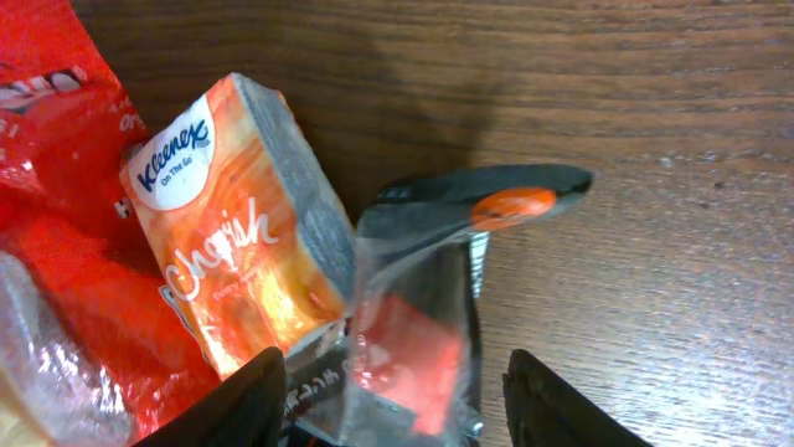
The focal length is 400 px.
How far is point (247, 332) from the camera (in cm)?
10.9
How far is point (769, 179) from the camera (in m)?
0.113
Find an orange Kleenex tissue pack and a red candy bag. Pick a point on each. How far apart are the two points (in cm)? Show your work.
Orange Kleenex tissue pack: pixel (238, 206), depth ≈ 10.5 cm
Red candy bag: pixel (70, 122), depth ≈ 10.4 cm
Gap across the image ≈ 4.9 cm
Depth gap = 10.5 - 10.4 = 0.1 cm
Total distance = sqrt(gap across the image^2 + depth gap^2) = sqrt(4.9^2 + 0.1^2) = 4.9 cm
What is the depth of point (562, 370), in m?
0.131
